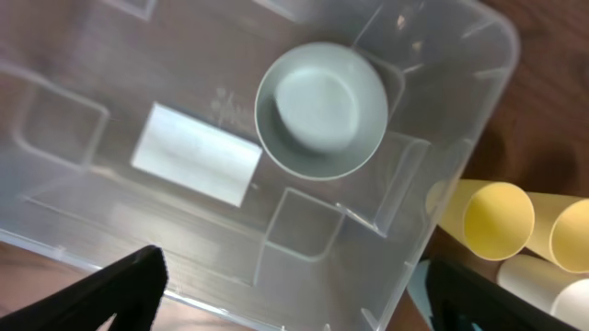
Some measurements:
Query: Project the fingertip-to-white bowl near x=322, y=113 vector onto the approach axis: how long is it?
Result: Something like 25.1 centimetres.
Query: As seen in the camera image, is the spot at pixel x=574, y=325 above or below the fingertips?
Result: In the camera image, the spot at pixel x=574, y=325 is below the fingertips.
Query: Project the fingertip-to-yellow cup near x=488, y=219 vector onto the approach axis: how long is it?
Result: Something like 18.9 centimetres.
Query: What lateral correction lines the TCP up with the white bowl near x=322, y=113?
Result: My estimate is 3.2 centimetres right.
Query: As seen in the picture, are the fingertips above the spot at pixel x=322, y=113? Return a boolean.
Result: False.
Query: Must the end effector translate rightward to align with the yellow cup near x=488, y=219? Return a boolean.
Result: true
